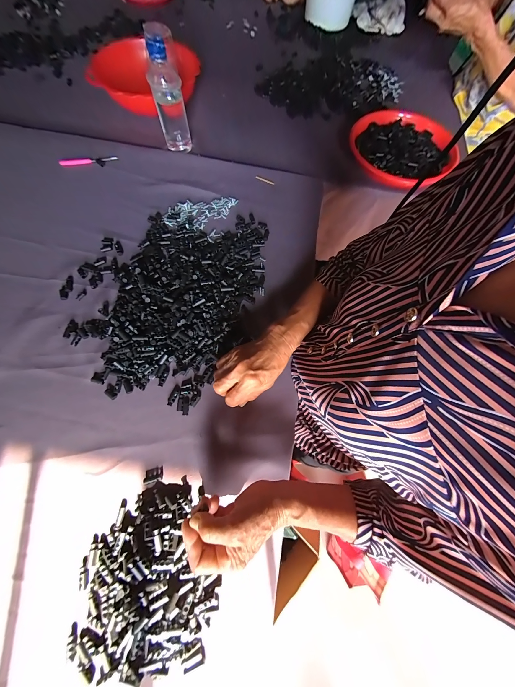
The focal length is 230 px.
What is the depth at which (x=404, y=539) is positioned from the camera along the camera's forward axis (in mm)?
234

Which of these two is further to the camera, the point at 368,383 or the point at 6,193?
the point at 6,193

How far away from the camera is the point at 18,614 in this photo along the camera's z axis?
27.8 cm

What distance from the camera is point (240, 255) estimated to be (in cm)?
45.7

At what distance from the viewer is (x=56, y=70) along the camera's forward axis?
0.657m

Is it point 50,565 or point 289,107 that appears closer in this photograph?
point 50,565

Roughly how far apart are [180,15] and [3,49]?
54.8 cm

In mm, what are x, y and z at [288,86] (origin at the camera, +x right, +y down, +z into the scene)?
(89, -734, 671)

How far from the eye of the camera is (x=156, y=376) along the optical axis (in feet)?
1.214

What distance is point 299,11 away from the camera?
2.748ft

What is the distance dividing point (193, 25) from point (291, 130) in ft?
2.012

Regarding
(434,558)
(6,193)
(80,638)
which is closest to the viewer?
(434,558)

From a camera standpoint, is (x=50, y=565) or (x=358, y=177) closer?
(x=50, y=565)

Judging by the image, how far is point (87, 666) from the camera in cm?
26.0

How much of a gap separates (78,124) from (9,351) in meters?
0.577

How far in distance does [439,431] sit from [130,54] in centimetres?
98.3

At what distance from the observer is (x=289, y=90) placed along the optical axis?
665mm

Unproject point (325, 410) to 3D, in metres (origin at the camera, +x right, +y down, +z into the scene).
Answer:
(0.077, 0.076, 0.267)

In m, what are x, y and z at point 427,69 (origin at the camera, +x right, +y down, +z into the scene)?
(0.537, -0.864, 0.742)

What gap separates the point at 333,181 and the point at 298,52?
0.576 metres

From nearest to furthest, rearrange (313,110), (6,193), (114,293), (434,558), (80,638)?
(434,558), (80,638), (114,293), (6,193), (313,110)

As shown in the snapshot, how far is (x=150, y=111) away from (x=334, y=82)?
531 mm

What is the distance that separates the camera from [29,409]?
1.149 feet
